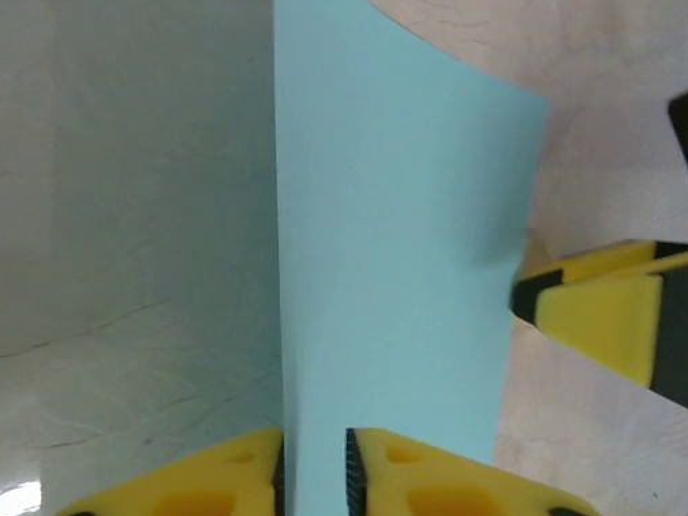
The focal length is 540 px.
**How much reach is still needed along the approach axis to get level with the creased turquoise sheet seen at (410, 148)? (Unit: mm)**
100 millimeters

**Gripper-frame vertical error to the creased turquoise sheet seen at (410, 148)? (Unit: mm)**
Up: 27 millimeters

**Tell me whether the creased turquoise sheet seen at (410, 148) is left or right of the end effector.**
Right

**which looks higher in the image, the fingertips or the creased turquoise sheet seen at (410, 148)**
The creased turquoise sheet seen at (410, 148)

